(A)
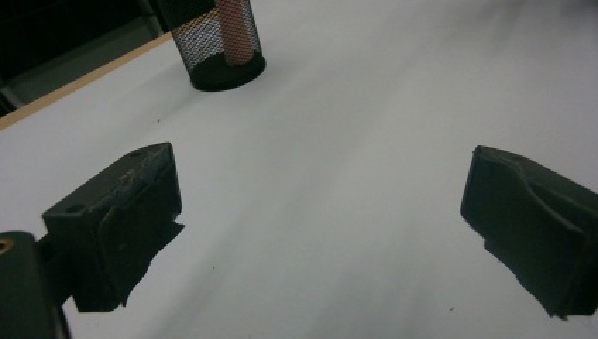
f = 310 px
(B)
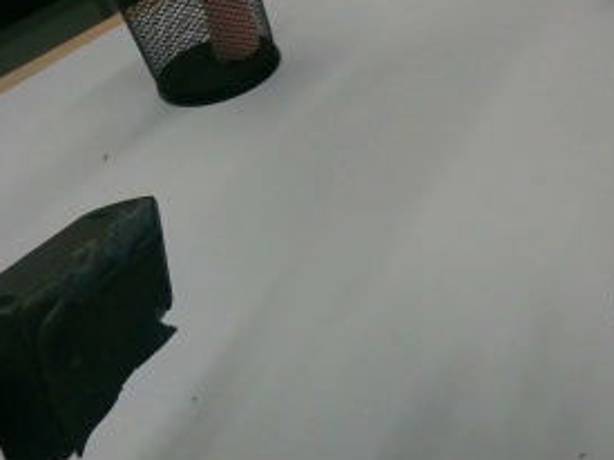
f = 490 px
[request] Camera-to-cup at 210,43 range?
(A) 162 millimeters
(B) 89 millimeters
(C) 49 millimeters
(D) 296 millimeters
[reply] D
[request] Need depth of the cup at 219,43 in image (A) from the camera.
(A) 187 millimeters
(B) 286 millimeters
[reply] B
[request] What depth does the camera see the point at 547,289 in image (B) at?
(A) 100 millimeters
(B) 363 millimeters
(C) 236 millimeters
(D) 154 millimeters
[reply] D
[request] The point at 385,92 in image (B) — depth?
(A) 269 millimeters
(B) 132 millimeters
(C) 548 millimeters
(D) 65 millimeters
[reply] A
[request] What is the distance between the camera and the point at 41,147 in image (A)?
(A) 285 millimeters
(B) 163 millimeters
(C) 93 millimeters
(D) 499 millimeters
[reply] A
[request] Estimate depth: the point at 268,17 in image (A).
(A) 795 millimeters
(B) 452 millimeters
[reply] B
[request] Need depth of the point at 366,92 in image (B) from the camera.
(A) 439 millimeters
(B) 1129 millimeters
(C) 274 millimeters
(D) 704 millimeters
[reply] C
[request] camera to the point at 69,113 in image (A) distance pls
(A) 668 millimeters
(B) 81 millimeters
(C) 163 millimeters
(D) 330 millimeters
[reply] D
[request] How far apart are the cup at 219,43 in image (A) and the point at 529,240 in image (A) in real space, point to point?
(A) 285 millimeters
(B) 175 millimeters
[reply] A
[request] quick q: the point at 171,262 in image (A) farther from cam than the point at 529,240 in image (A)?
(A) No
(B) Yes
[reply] B
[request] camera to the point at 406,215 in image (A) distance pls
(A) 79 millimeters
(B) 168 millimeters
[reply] B
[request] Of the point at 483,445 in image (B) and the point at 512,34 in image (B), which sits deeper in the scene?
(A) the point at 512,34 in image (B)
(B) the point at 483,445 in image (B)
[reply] A
